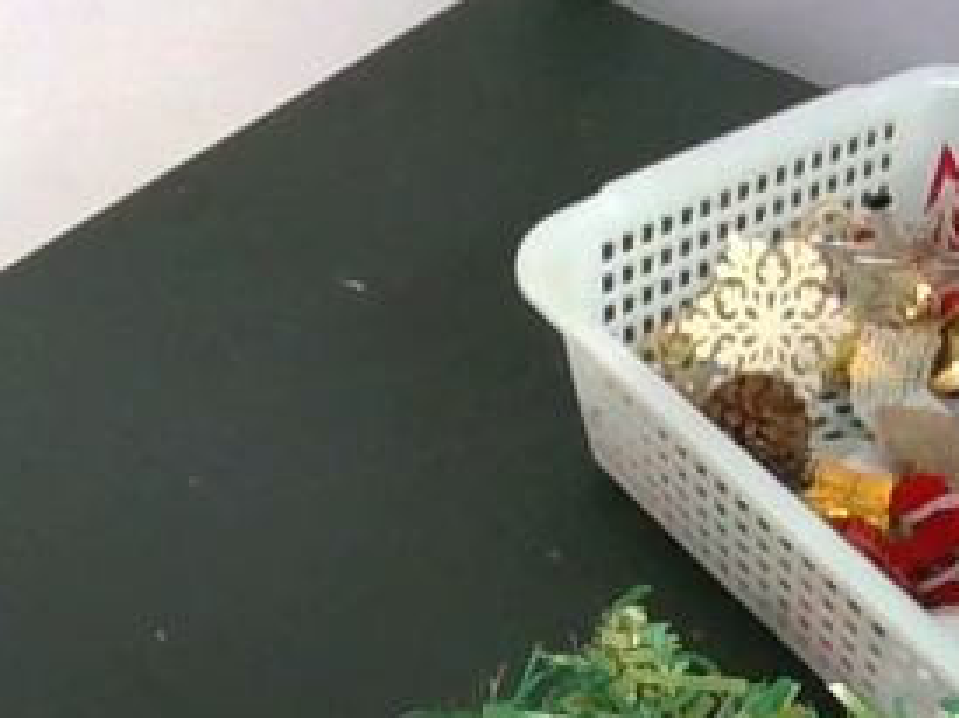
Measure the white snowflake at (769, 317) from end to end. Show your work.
Real size ≈ 6.1 cm
Opposite edges: (741, 369), (810, 247)
Size in pixels = sqrt((810 - 741)^2 + (369 - 247)^2) = 140 px
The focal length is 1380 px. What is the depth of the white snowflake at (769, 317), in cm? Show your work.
Distance from the camera = focal length * real size / size in pixels = 1380 * 6.1 / 140 = 60.1 cm
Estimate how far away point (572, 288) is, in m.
0.539
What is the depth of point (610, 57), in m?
0.808
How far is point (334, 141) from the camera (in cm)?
75.9
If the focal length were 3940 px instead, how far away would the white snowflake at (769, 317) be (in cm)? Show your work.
Distance from the camera = focal length * real size / size in pixels = 3940 * 6.1 / 140 = 171.7 cm
